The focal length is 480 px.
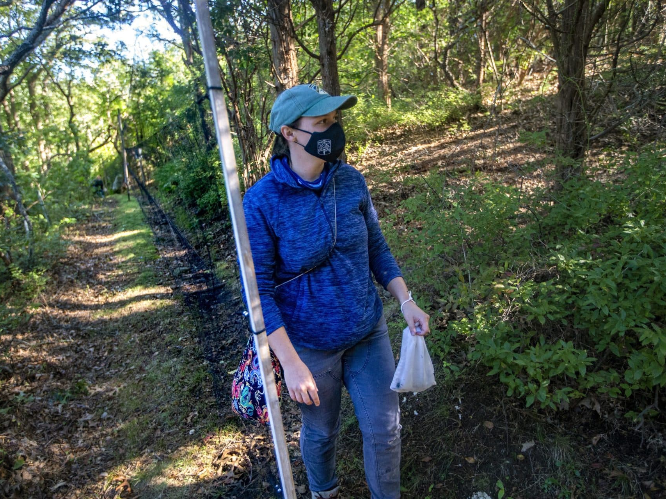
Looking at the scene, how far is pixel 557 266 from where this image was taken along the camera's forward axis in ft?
9.25

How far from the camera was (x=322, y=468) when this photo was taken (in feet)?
7.63

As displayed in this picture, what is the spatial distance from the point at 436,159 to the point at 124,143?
2679 centimetres

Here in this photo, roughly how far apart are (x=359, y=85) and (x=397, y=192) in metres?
5.24

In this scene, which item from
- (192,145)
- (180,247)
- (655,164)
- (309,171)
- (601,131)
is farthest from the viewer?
(180,247)

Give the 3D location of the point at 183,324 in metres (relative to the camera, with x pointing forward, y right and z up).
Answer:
(6.17, -1.92, -0.97)

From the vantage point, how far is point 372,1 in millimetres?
9720

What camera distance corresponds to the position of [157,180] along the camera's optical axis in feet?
39.3

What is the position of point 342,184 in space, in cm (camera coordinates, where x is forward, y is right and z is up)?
(212, 4, 28)

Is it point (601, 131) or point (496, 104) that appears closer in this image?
point (601, 131)

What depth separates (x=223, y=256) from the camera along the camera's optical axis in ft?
22.9

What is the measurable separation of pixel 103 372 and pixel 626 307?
543cm

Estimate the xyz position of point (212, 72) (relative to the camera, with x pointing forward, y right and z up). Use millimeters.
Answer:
(1620, -407, 598)

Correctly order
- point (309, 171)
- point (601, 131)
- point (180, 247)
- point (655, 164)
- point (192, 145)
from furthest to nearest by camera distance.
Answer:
point (180, 247)
point (192, 145)
point (601, 131)
point (655, 164)
point (309, 171)

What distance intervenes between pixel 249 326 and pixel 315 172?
706 mm

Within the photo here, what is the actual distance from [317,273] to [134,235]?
38.9ft

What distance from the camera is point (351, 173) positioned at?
85.5 inches

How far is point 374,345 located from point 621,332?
1.19 m

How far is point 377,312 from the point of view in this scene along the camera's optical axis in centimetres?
221

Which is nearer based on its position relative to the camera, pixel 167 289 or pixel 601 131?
pixel 601 131

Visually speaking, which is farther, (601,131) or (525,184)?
(525,184)

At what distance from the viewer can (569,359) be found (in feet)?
8.09

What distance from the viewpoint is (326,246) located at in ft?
6.54
